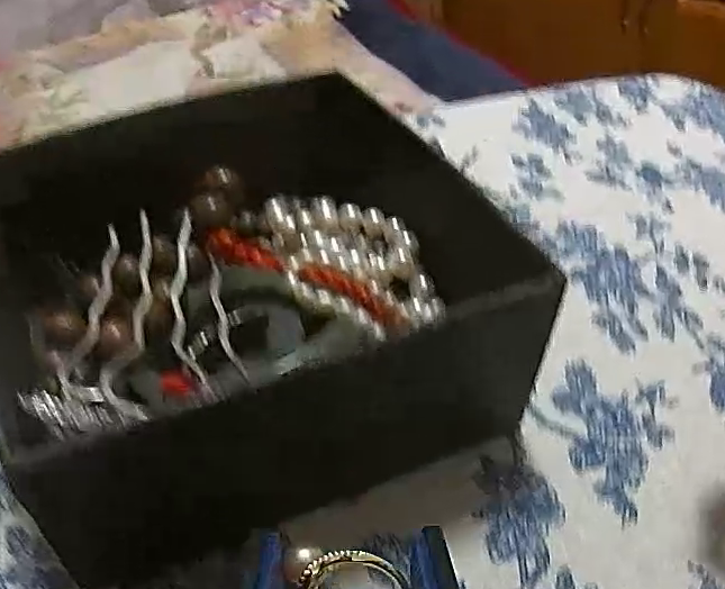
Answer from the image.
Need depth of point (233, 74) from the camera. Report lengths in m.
1.062 m
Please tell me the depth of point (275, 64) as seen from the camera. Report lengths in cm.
109.3 cm
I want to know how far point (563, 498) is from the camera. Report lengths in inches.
6.9 in
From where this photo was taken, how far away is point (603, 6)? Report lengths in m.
1.415 m
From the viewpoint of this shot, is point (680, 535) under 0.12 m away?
no
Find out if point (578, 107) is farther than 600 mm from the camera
no
